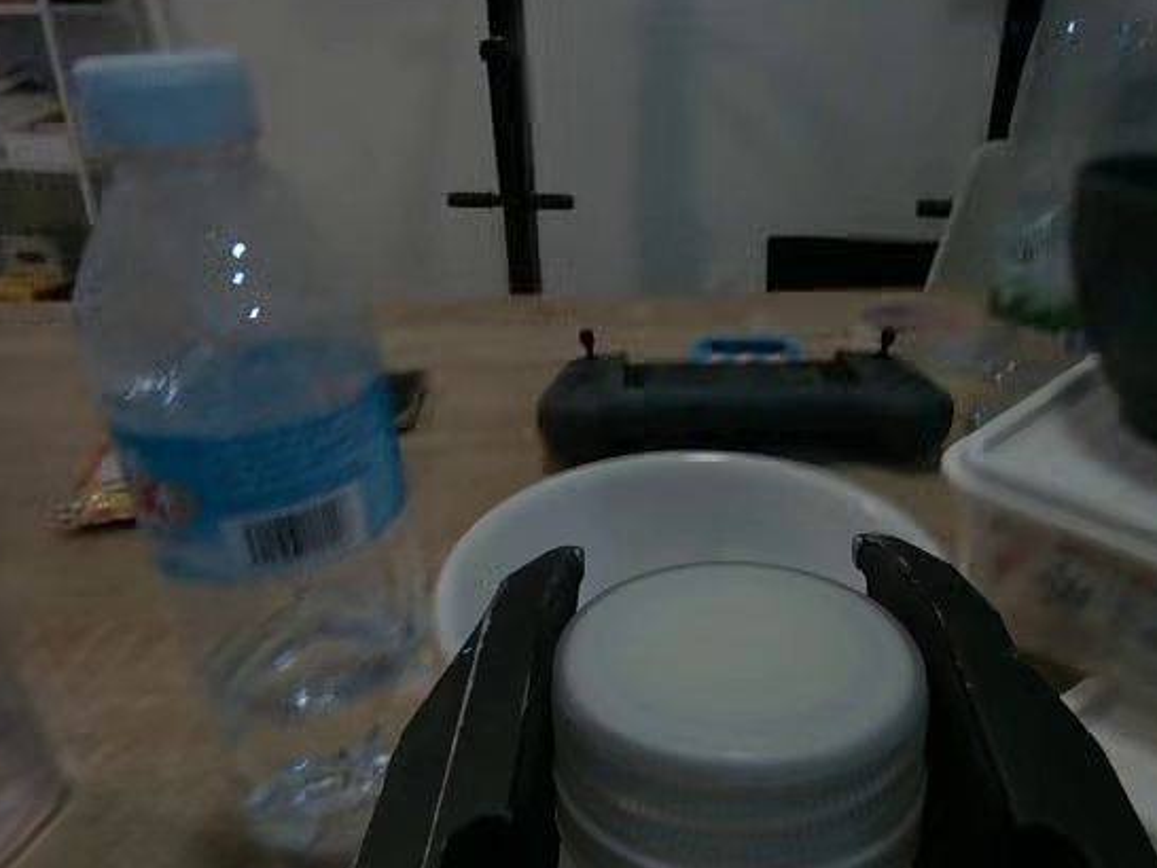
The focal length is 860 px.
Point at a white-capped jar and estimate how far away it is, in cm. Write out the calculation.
Pixel: (740, 725)
Opposite edges: (556, 748), (924, 748)
Apparent size = 924 - 556 = 368 px
Actual size ≈ 3.2 cm
Distance from the camera = focal length · actual size / apparent size = 860 · 3.2 / 368 = 7.5 cm
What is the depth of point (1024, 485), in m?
0.231
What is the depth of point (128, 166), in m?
0.160
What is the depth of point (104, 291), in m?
0.164
